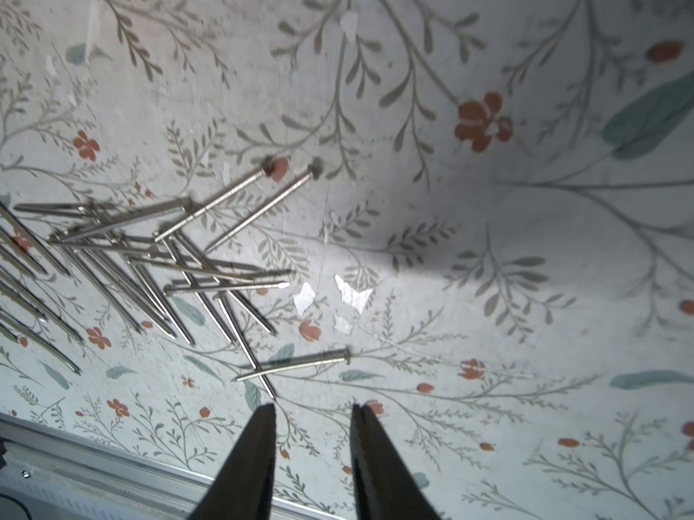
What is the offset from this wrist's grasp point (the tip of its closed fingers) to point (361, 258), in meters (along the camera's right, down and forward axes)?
(0.016, -0.050, 0.043)

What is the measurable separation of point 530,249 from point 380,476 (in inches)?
4.09

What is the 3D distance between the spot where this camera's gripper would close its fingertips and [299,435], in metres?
0.116

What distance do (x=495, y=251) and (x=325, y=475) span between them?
17.9 centimetres

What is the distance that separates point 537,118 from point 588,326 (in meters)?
0.087

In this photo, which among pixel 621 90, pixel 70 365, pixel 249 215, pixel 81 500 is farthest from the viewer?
pixel 81 500

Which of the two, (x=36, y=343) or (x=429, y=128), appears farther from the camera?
(x=36, y=343)

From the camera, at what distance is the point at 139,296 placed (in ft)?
0.541

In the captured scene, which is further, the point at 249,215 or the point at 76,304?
the point at 76,304

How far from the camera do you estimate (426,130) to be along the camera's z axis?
115mm

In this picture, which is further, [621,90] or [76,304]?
[76,304]

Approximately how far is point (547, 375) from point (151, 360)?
0.758 ft

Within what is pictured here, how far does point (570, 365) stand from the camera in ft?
0.482

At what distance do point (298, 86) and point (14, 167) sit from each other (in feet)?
0.564

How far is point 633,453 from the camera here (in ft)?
0.530

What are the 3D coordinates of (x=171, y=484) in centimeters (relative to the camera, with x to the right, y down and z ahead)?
(-15.4, 18.3, 24.3)

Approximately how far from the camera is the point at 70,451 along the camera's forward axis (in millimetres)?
250

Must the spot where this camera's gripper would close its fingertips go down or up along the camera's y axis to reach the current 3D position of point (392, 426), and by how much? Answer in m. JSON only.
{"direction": "down", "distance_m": 0.043}

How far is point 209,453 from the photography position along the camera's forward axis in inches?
8.49

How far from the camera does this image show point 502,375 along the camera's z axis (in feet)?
0.504

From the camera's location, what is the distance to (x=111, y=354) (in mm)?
191

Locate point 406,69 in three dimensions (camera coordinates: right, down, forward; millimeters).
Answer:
(21, -65, 108)

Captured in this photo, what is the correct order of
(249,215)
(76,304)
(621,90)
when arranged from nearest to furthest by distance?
(621,90)
(249,215)
(76,304)

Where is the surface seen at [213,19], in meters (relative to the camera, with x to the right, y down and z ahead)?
(-0.053, -0.088, 0.108)

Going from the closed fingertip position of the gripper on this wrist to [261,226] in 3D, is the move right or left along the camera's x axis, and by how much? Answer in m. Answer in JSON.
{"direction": "left", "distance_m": 0.033}

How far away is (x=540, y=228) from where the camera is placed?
12.5 cm
